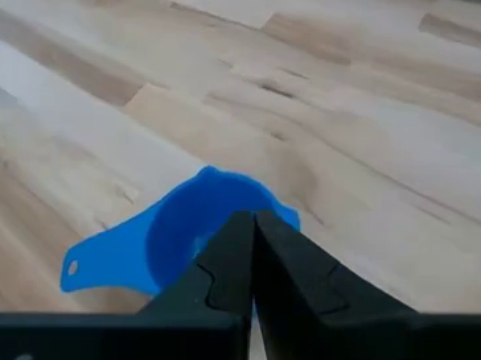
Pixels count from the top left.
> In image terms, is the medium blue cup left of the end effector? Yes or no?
Yes.
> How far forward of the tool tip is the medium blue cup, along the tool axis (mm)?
Roughly 105 millimetres.
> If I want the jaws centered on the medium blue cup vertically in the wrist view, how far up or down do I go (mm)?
That's 79 millimetres down, gripper frame.
